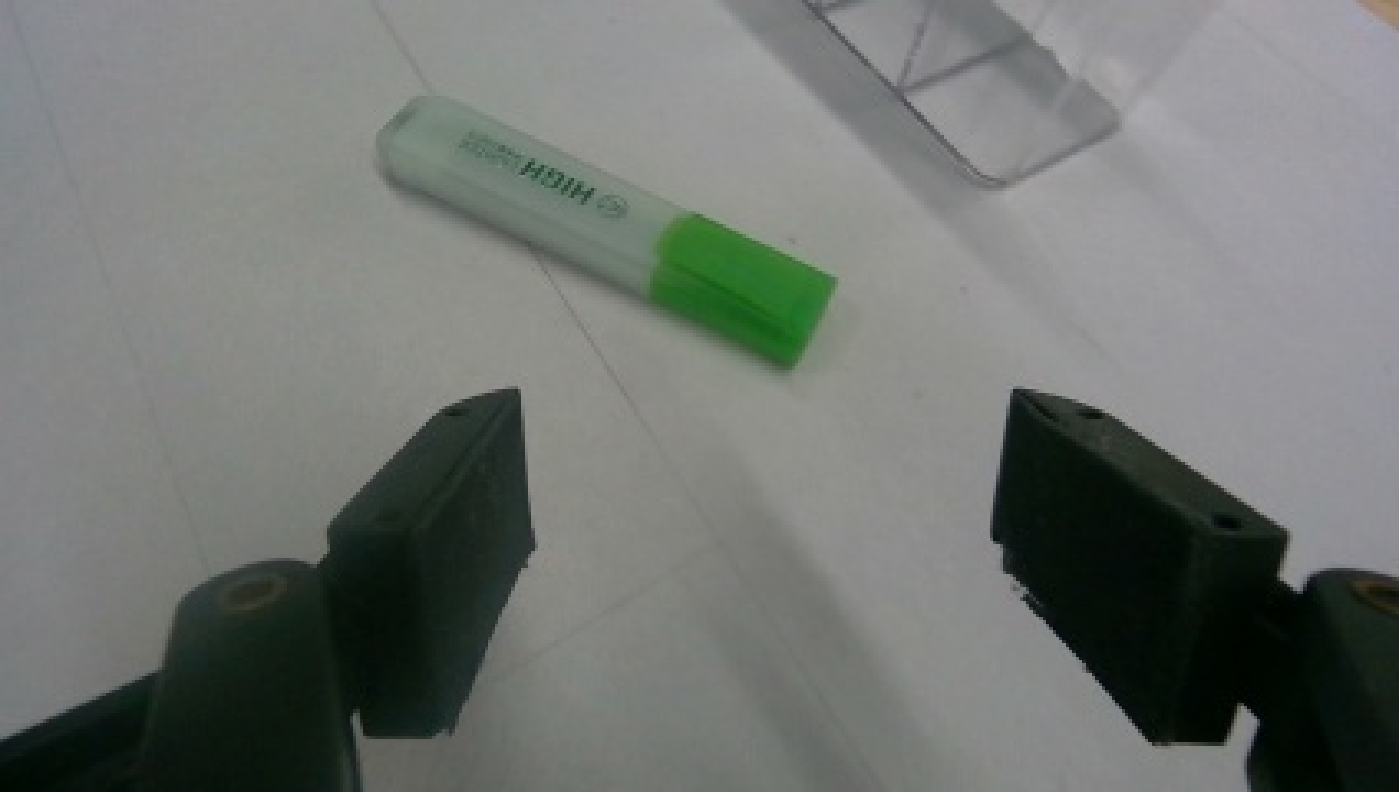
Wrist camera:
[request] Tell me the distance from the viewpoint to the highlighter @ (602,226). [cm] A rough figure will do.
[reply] The camera sees the highlighter @ (602,226) at a depth of 17 centimetres.
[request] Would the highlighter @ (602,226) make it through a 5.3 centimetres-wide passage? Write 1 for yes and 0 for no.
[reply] 1
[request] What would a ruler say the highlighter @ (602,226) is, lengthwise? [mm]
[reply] The longest side of the highlighter @ (602,226) is approximately 118 millimetres.
